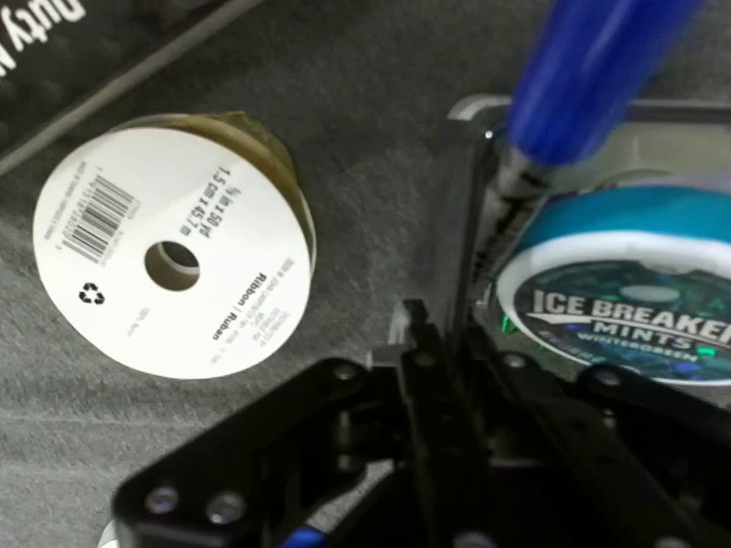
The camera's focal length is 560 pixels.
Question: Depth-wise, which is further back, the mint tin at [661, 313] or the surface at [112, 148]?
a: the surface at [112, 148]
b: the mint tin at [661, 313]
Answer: a

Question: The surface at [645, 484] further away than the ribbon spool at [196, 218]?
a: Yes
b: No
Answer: b

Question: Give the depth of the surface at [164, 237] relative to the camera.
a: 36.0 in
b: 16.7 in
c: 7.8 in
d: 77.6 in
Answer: c

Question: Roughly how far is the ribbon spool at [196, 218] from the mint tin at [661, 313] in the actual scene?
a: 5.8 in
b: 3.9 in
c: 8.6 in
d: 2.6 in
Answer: a

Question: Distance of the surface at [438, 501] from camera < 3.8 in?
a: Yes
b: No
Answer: a

